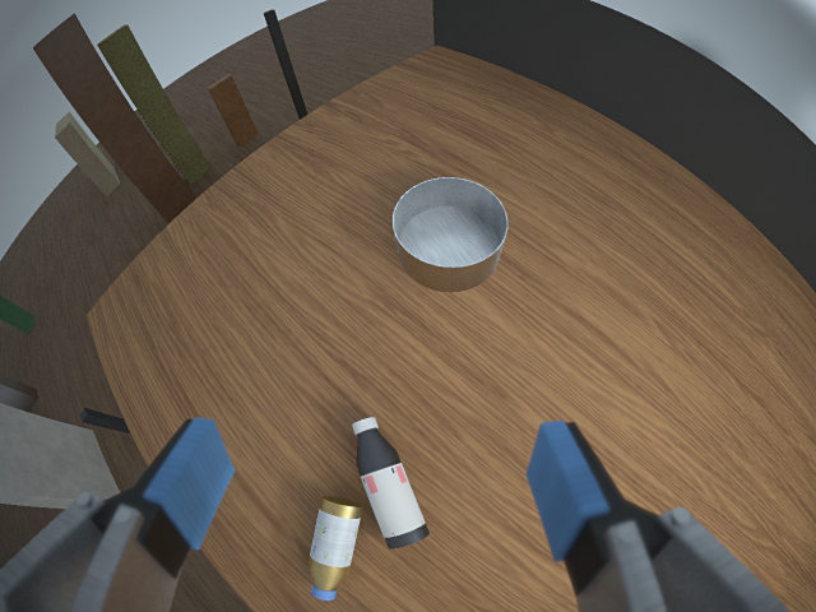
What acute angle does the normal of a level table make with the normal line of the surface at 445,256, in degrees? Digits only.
0
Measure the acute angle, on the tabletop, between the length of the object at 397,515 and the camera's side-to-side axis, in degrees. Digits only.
69
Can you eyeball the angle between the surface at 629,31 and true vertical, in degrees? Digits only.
0
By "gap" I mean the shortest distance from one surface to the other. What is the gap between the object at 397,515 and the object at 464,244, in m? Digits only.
0.199
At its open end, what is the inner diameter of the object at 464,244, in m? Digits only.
0.158
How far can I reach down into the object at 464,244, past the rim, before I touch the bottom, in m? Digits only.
0.066
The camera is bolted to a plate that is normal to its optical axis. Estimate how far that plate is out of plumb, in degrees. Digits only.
65
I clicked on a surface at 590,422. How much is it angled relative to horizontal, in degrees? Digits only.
0
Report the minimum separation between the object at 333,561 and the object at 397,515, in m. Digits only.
0.011
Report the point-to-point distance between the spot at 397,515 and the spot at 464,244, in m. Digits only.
0.392
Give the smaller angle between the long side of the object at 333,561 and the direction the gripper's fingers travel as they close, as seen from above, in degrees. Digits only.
78
